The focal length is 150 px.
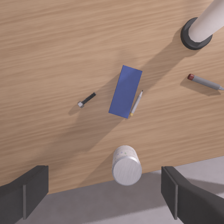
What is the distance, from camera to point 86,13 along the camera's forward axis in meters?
0.47

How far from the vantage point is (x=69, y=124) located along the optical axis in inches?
18.92

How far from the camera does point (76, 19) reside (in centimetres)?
46.8

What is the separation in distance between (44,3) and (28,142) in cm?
42.5

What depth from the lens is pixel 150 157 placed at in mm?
474

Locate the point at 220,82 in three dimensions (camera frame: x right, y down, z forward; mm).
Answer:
(339, -91, 457)

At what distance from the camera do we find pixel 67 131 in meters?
0.48

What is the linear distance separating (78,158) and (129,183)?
0.19m

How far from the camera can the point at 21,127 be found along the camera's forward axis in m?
0.49

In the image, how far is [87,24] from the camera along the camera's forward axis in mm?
467

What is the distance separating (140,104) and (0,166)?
0.48m

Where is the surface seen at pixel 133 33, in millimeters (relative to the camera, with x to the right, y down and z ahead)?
(67, -240, 462)

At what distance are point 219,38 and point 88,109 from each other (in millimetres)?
461

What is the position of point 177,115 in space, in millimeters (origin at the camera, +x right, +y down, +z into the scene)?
(206, 11, 466)

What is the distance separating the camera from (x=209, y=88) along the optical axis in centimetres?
45.9

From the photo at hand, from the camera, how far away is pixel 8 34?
47.8 cm
